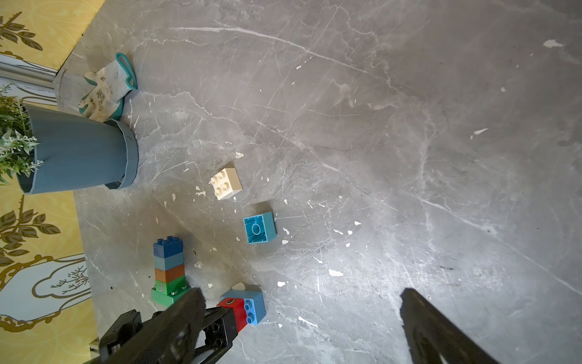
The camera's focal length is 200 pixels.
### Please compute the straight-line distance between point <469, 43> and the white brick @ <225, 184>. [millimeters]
~288 mm

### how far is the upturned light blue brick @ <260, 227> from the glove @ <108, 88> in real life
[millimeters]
~438 mm

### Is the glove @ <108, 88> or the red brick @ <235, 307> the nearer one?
the red brick

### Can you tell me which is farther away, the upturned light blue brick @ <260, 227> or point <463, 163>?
the upturned light blue brick @ <260, 227>

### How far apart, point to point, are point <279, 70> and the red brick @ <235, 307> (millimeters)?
~282 mm

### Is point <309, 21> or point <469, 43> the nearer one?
point <469, 43>

